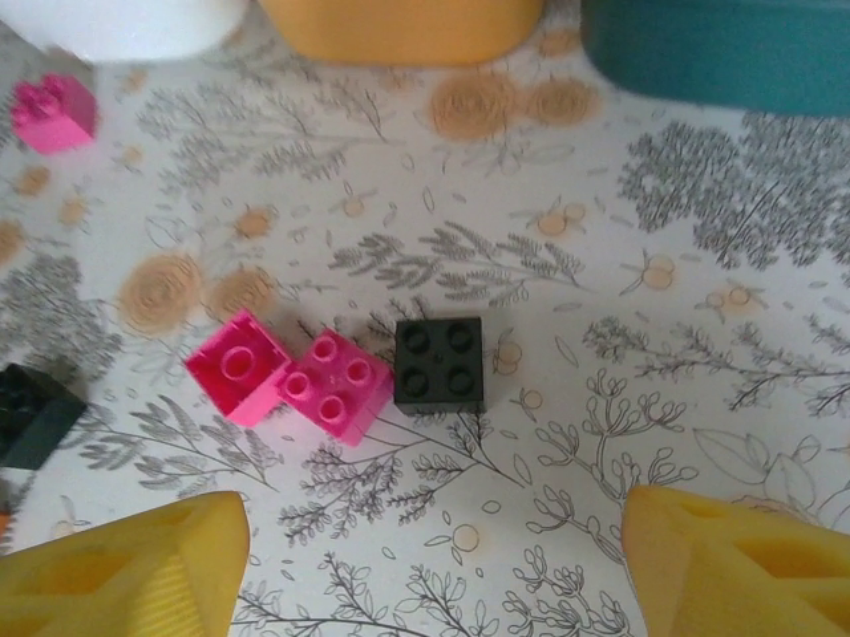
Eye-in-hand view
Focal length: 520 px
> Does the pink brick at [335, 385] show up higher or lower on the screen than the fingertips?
In the photo, the pink brick at [335, 385] appears higher than the fingertips.
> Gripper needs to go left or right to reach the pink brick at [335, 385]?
Left, that's it.
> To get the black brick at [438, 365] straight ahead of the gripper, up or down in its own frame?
It's down in the gripper's frame.
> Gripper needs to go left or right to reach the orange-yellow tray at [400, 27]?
Left, that's it.
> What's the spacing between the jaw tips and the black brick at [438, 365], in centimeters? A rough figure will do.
Approximately 9 cm.
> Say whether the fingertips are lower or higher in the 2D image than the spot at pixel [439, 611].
In the 2D image, the fingertips appear higher than the spot at pixel [439, 611].
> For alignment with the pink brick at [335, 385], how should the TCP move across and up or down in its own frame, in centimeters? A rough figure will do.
Move 3 cm to the left and 3 cm down.
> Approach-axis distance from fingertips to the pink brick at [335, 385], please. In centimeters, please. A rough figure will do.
Still 9 cm.
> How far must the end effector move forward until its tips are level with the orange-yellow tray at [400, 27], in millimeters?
200 mm more.
